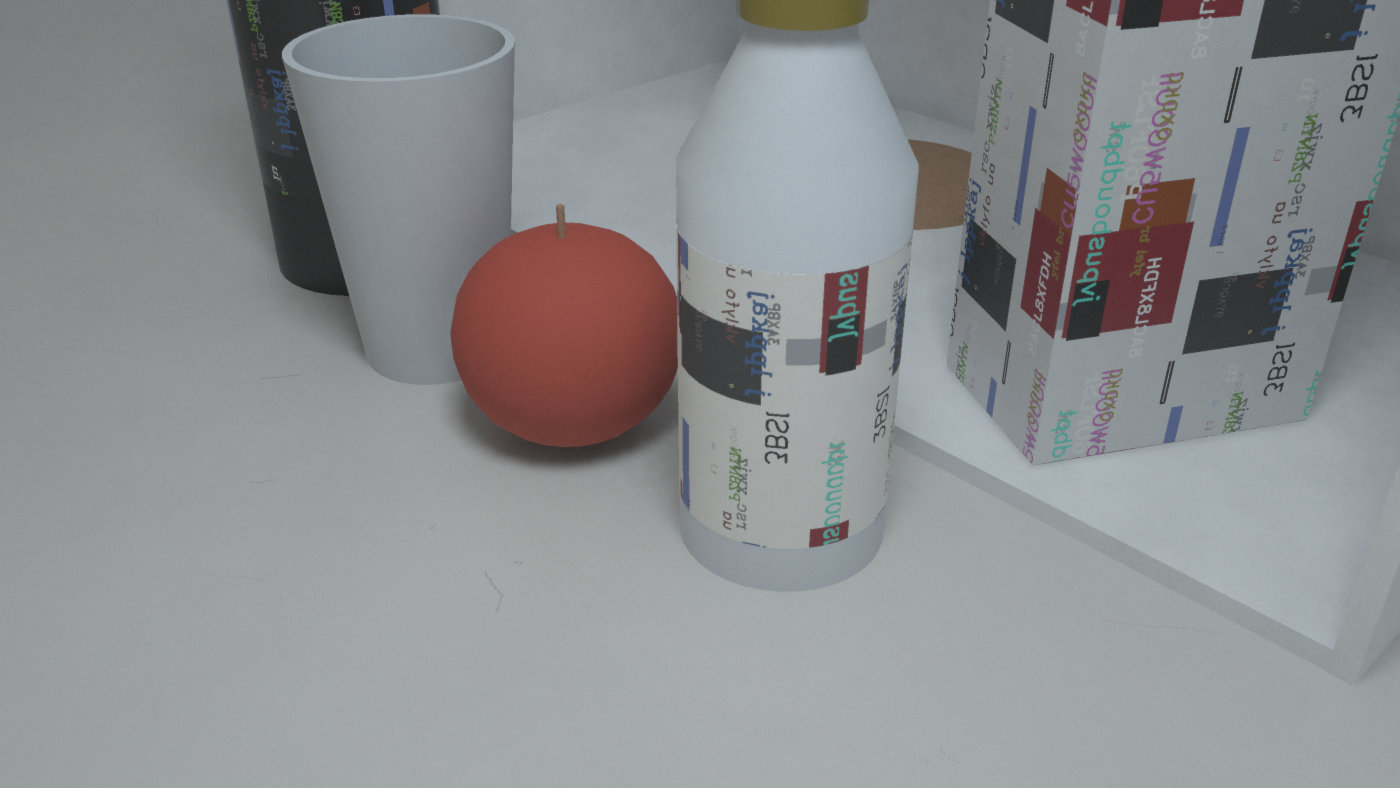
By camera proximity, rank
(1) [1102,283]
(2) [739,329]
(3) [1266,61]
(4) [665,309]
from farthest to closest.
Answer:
(4) [665,309] → (1) [1102,283] → (3) [1266,61] → (2) [739,329]

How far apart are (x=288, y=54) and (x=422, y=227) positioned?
0.067 meters

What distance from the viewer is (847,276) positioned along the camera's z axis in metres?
0.296

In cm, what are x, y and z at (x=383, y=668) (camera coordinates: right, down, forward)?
(-8.0, 7.0, 32.0)

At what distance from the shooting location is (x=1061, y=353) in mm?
362

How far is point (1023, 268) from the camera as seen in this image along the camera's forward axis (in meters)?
0.370

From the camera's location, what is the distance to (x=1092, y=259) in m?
0.348

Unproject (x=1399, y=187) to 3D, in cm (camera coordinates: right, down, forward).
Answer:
(27.4, -8.1, 49.2)

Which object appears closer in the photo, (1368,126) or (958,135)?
(1368,126)

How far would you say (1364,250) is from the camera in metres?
0.510

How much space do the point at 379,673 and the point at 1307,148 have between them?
11.29 inches

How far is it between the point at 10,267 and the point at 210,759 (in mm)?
310

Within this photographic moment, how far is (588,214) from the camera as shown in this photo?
54.3 cm

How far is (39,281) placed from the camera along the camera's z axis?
505 millimetres

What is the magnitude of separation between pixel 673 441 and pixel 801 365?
10.8 cm

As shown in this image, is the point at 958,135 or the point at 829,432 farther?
the point at 958,135

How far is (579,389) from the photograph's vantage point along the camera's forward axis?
367 millimetres

